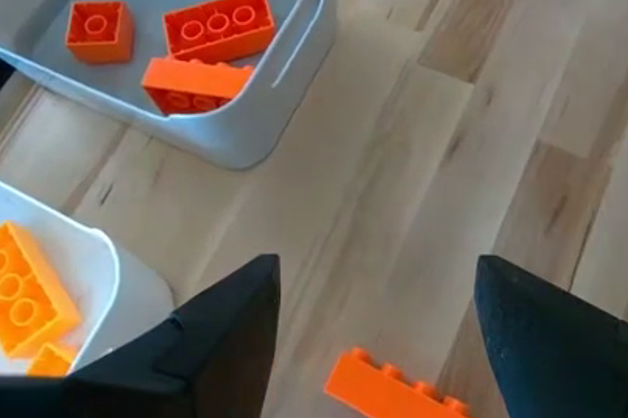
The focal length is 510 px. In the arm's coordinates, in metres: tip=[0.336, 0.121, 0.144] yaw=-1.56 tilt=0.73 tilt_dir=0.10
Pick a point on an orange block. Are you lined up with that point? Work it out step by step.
Orange block: at (401, 403)
Spot straight below the gripper: (387, 345)
Error right in the picture ≈ 0.005 m
Error up in the picture ≈ -0.027 m
Picture right, in the arm's axes = (cos(yaw), sin(yaw)) = (cos(-1.56), sin(-1.56)) = (0.011, -1.000)
Picture up, in the arm's axes = (-sin(yaw), cos(yaw)) = (1.000, 0.011)
Move = error right × picture right + error up × picture up = 0.005 × (0.011, -1.000) + (-0.027) × (1.000, 0.011) = (-0.027, -0.005) m
Goal = tip + move = (0.336, 0.121) + (-0.027, -0.005) = (0.309, 0.116) m
Distance to move = √((-0.027)² + (-0.005)²) = 0.027 m
Lined up (within 0.02 m)? 0.027 ≥ 0.02, so no
